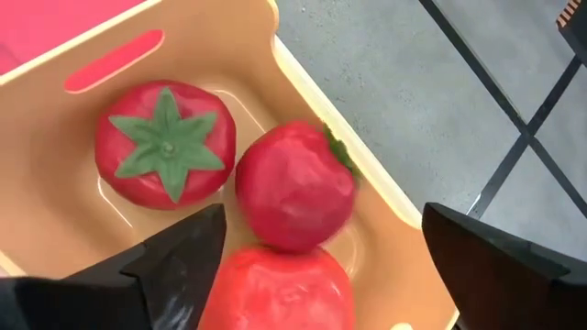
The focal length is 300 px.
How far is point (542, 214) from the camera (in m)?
1.514
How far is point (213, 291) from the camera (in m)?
0.147
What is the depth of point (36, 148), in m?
0.126
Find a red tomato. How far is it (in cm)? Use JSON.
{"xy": [166, 133], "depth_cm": 12.7}
